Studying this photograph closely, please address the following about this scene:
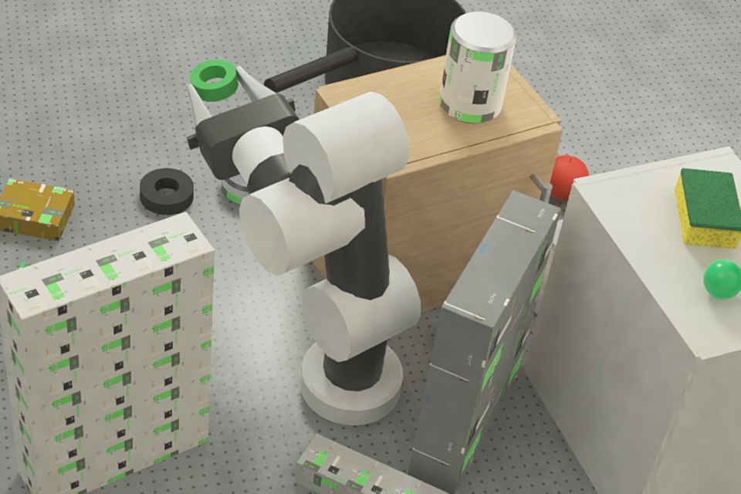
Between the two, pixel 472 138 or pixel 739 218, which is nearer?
pixel 739 218

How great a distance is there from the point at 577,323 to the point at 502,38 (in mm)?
328

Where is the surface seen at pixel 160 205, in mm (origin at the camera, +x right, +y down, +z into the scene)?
(-270, -53, 1881)

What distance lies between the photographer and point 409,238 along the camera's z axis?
169.7 cm

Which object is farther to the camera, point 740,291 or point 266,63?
point 266,63

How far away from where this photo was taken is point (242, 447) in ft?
5.39

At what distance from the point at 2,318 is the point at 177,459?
0.31 m

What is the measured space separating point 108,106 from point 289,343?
0.50 metres

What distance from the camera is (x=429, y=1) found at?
2.13 meters

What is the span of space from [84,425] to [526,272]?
1.576ft

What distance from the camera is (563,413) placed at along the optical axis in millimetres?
1689

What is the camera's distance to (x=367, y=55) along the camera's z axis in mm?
1989

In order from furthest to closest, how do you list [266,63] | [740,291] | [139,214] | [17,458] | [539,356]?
[266,63] > [139,214] > [539,356] > [17,458] > [740,291]

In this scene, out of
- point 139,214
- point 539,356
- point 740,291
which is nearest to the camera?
point 740,291

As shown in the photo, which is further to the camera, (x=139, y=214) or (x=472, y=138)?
(x=139, y=214)

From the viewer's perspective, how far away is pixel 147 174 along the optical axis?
1.92 meters

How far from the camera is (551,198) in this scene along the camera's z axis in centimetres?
199.1

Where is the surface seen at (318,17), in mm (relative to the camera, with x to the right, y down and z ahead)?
(-80, -351, 2231)

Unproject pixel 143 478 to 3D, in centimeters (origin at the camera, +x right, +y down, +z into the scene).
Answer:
(-24.9, 25.3, 159.9)

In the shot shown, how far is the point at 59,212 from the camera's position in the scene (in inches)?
72.31

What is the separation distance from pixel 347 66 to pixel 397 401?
1.782ft

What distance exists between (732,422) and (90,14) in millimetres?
1167

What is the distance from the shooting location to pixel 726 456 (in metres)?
1.55
